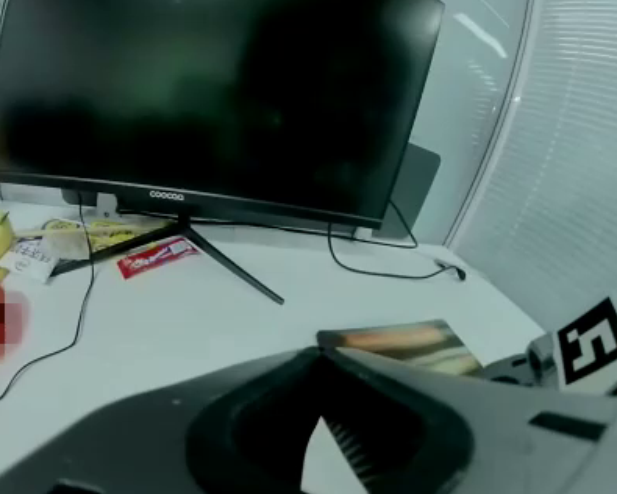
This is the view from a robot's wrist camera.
[request] How far is the curved black monitor at pixel column 200, row 71 from where the picture was taken, in mm? Use a full sentence.
[reply] The curved black monitor at pixel column 200, row 71 has a depth from the camera of 216 mm.
[request] The red packet at pixel column 158, row 252 closer than 200 mm to the lens?
[reply] No
[request] Need depth of point column 216, row 224 from the camera. Use mm. Use a full sentence.
[reply] The camera sees point column 216, row 224 at a depth of 471 mm.
[request] Need to know how much deeper point column 477, row 297 is than point column 178, row 246. Use mm. Use a full sentence.
[reply] Measured from the camera, point column 477, row 297 sits behind point column 178, row 246 by 122 mm.
[request] I want the one farther from the camera, point column 460, row 238 or point column 192, row 191. Use a full sentence.
[reply] Measured from the camera, the farther of point column 460, row 238 and point column 192, row 191 is point column 460, row 238.
[request] Find the distance between the red packet at pixel column 158, row 252 and point column 202, row 340. Use mm. Use a full sentence.
[reply] Point column 202, row 340 lies at a distance from the red packet at pixel column 158, row 252 of about 165 mm.
[request] Report the depth value at point column 331, row 300. Use mm. Tell me briefly.
[reply] The depth of point column 331, row 300 is 360 mm.
